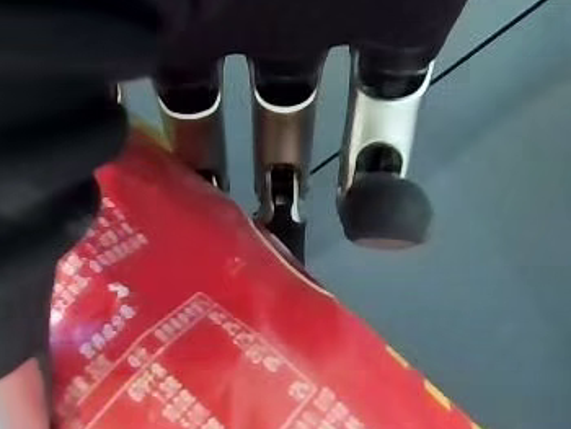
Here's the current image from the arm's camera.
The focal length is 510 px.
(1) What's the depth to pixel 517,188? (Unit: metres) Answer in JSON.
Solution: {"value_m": 0.267}
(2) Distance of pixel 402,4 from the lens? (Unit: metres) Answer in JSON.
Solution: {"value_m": 0.079}
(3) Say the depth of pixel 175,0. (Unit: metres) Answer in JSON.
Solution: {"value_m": 0.056}
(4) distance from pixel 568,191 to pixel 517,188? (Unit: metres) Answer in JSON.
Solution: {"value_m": 0.022}
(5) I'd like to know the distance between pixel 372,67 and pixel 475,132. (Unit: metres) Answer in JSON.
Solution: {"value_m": 0.171}
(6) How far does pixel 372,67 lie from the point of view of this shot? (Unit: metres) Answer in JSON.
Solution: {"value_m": 0.115}
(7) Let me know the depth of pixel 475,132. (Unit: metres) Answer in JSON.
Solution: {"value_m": 0.269}
